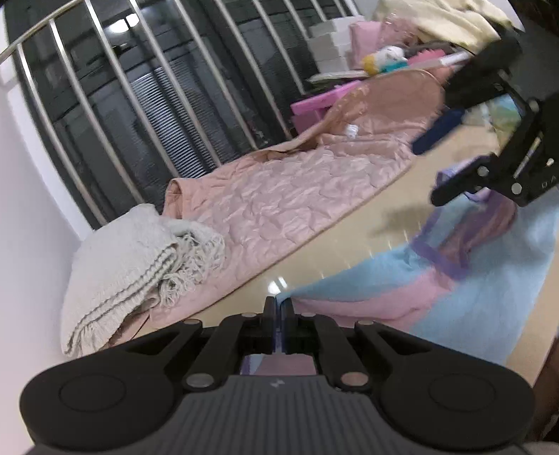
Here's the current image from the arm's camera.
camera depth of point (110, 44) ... 57.8 centimeters.
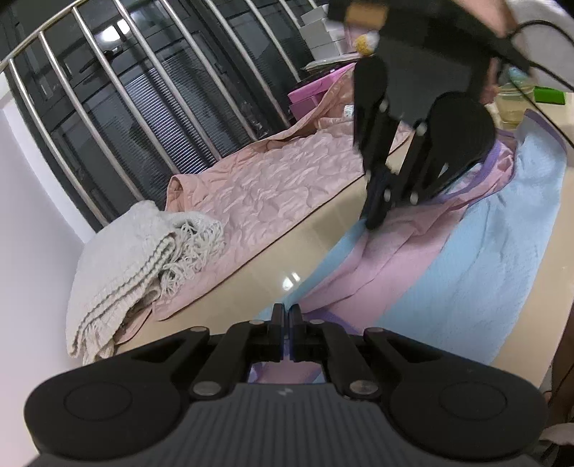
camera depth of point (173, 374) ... 6.1 centimeters.
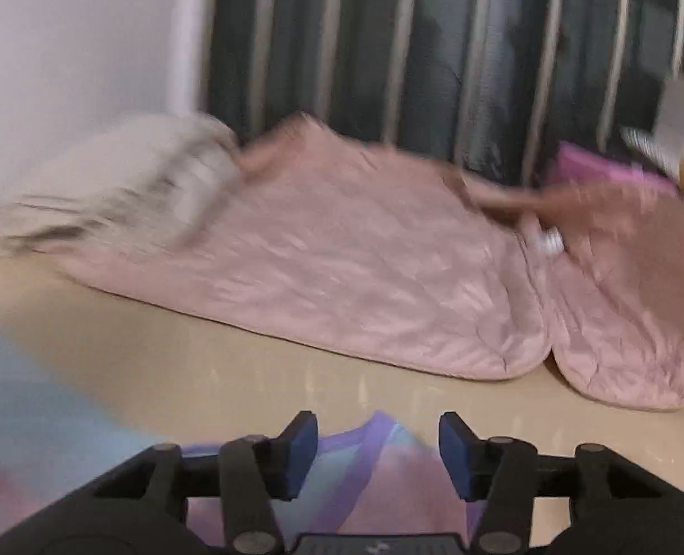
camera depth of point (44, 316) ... 30.4 centimeters.
